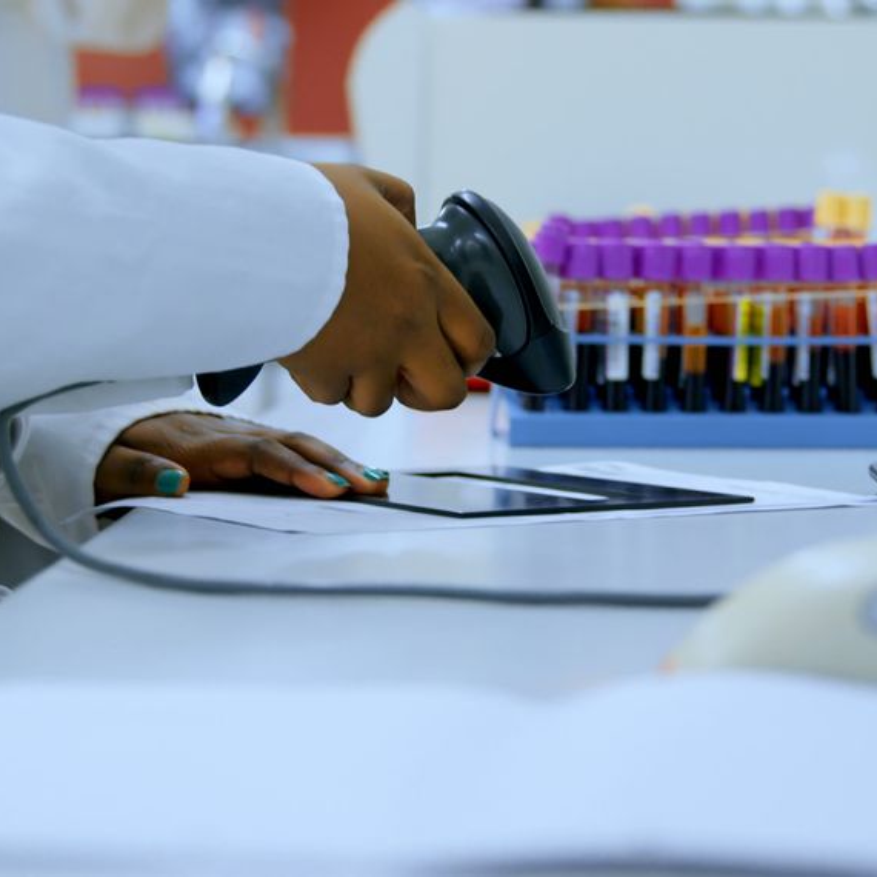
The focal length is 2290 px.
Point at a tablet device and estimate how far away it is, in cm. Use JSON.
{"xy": [531, 494], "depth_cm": 88.7}
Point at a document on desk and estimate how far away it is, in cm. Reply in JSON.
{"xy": [400, 522], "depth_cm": 83.0}
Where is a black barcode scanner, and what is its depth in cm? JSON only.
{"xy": [490, 291], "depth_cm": 86.4}
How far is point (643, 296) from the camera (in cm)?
110.1
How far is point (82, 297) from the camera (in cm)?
73.8
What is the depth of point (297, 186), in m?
0.78
